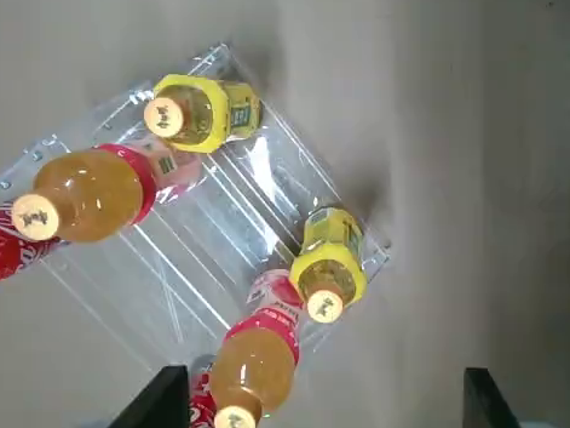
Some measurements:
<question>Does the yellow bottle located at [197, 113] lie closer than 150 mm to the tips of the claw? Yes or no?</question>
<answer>no</answer>
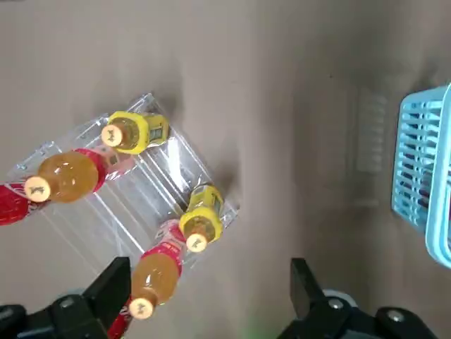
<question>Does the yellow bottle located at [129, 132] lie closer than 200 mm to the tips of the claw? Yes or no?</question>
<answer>no</answer>
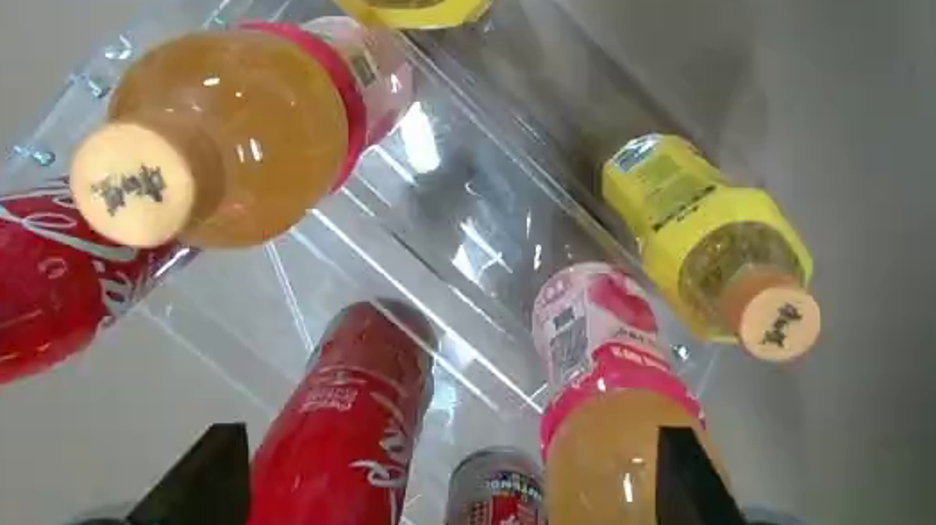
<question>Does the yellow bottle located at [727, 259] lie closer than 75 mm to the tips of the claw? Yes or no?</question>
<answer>no</answer>
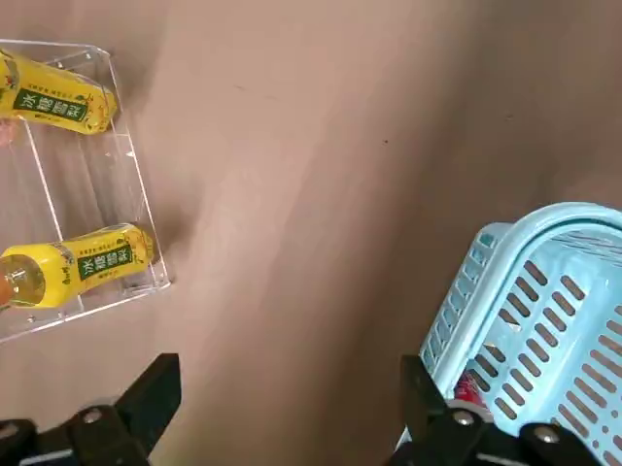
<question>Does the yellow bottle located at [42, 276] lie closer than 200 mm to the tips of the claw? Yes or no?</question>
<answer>no</answer>
